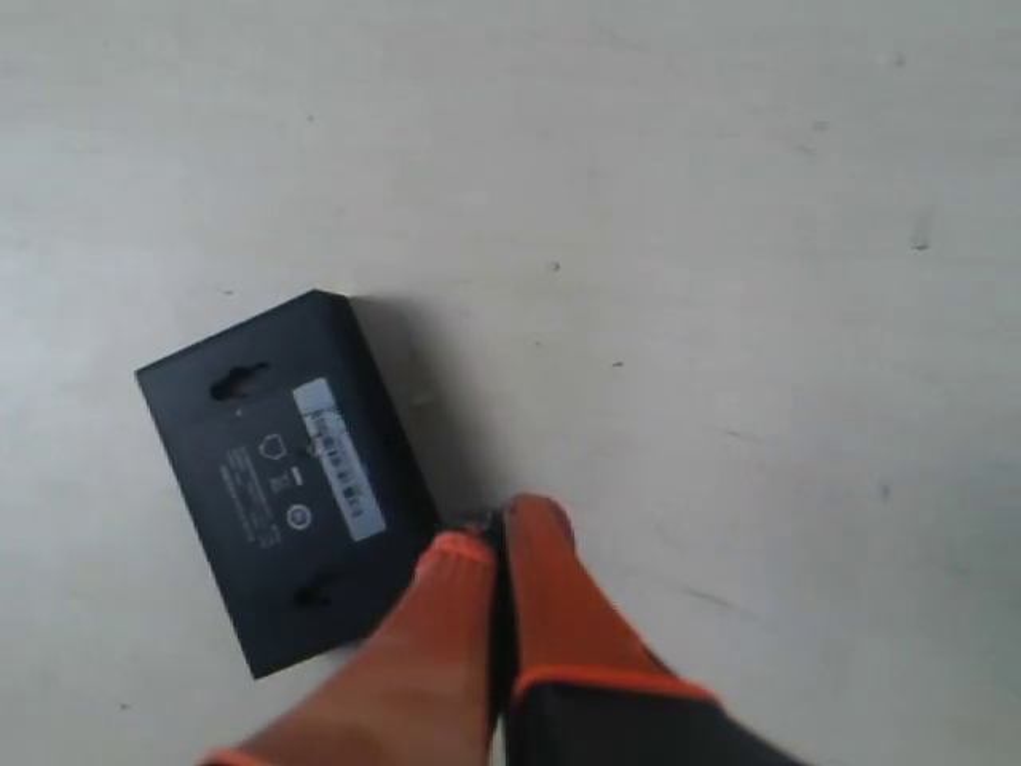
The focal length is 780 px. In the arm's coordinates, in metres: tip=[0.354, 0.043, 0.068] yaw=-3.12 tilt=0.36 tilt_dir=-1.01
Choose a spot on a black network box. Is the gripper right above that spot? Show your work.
Black network box: at (310, 503)
Spot straight below the gripper: (561, 457)
Offset right in the picture ≈ -0.058 m
Offset up in the picture ≈ -0.010 m
Picture right, in the arm's axes = (cos(yaw), sin(yaw)) = (cos(-3.12), sin(-3.12)) = (-1.000, -0.022)
Picture up, in the arm's axes = (-sin(yaw), cos(yaw)) = (0.022, -1.000)
Move = offset right * picture right + offset up * picture up = -0.058 * (-1.000, -0.022) + (-0.010) * (0.022, -1.000) = (0.058, 0.011) m
New position = tip + move = (0.354, 0.043) + (0.058, 0.011) = (0.412, 0.054) m
Distance to move = sqrt(0.058^2 + 0.011^2) = 0.059 m
Lined up (within 0.02 m)? 0.059 >= 0.02, so no
